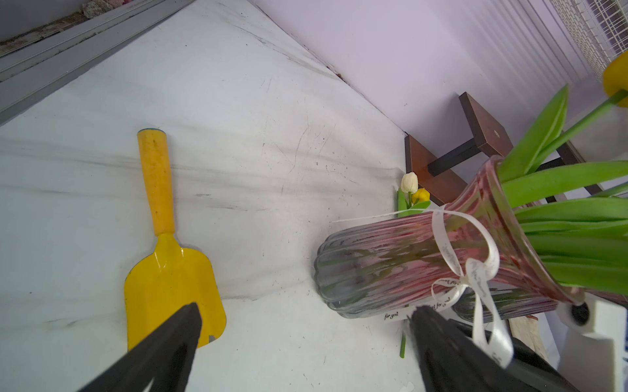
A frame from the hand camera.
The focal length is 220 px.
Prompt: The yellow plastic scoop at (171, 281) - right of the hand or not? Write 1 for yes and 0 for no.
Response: 0

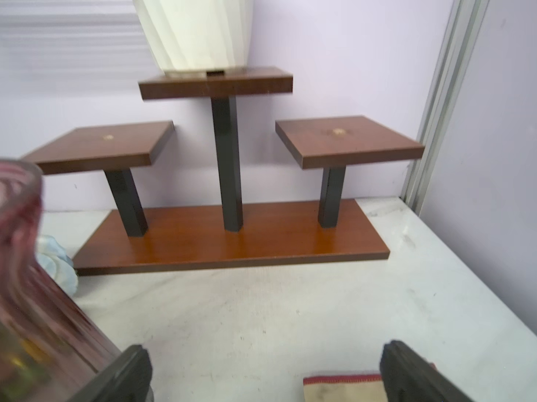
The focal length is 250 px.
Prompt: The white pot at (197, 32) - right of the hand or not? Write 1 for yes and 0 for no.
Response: 0

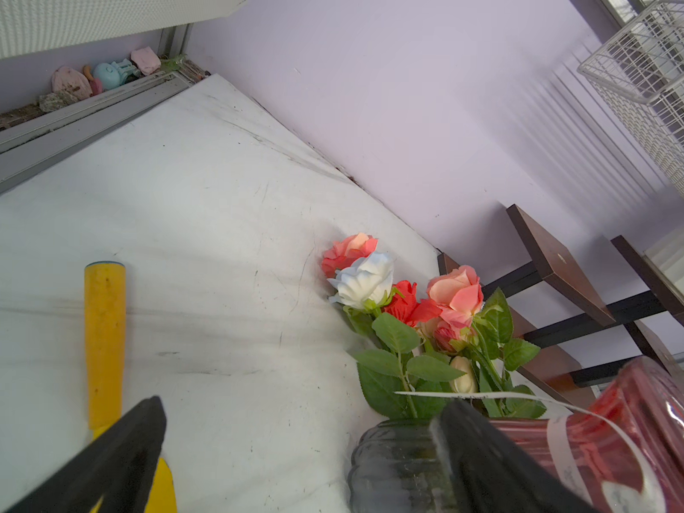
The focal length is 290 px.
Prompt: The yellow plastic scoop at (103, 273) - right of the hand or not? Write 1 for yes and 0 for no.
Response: 0

